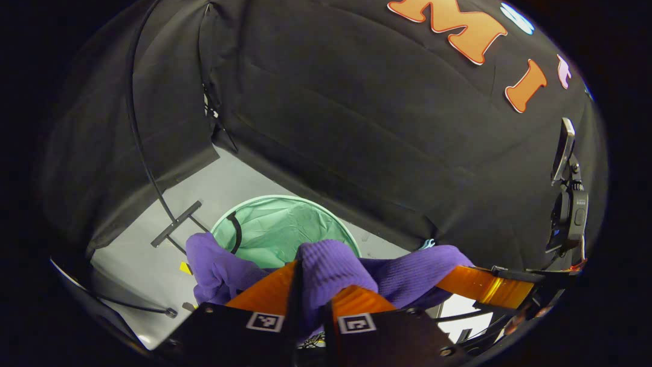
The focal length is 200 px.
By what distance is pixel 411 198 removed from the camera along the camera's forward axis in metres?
0.80

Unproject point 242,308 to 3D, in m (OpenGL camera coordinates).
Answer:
(-0.044, -0.078, -0.077)

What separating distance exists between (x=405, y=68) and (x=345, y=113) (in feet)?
0.91

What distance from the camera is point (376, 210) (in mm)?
924

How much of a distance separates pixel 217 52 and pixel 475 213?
1373 millimetres

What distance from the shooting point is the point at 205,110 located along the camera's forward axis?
2.079ft

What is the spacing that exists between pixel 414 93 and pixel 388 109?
0.11m

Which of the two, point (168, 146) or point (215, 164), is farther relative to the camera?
point (215, 164)

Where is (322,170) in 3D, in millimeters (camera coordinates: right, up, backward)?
(-16, 63, -842)

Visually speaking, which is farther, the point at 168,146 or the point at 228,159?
the point at 228,159

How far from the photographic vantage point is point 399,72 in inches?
18.51

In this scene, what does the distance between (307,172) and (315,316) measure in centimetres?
80.2

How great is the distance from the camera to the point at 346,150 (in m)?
0.73

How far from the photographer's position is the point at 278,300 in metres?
0.09

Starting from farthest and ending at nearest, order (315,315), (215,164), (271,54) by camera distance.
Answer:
(215,164) → (271,54) → (315,315)

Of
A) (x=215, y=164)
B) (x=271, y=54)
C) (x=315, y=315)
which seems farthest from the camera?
(x=215, y=164)

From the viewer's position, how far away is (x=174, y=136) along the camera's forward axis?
0.55m

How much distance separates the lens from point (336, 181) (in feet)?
2.83

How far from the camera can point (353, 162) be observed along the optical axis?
0.76 m

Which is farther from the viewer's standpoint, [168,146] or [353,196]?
[353,196]

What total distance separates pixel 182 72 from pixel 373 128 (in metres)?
0.75

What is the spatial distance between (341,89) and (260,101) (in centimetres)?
33.6

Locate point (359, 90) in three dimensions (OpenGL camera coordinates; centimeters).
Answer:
(11.3, 33.8, -55.2)
